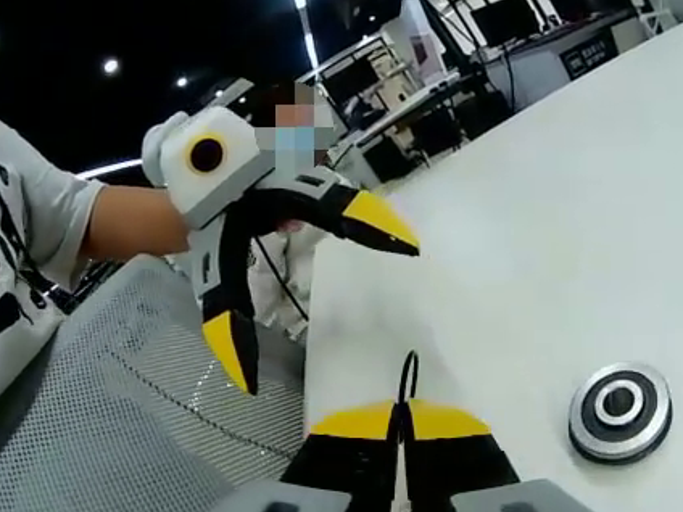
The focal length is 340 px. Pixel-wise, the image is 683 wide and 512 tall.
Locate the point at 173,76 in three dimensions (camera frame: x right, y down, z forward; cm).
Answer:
(-180.0, -178.5, 286.3)

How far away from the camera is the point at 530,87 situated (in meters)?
1.581

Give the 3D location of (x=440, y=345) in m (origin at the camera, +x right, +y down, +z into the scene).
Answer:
(0.064, 0.060, 0.215)

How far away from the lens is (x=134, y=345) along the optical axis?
0.730 ft

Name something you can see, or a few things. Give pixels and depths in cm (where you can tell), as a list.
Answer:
- ring (411, 374)
- wheel (619, 412): 8.4 cm

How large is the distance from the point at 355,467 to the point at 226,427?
187mm

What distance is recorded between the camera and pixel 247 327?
0.179 metres

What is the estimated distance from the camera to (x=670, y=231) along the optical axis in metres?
0.137

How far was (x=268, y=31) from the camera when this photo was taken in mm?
3059

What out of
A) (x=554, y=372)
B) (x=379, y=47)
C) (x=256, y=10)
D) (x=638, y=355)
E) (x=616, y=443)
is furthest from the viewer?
(x=379, y=47)

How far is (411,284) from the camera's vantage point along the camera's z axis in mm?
303

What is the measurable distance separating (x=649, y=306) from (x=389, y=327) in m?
0.193

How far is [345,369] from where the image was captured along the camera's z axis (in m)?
0.260

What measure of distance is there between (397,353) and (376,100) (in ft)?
10.505

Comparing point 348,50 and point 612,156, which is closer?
point 612,156

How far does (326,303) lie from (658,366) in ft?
1.082

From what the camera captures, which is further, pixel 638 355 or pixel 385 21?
pixel 385 21

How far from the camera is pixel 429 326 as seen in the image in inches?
9.38
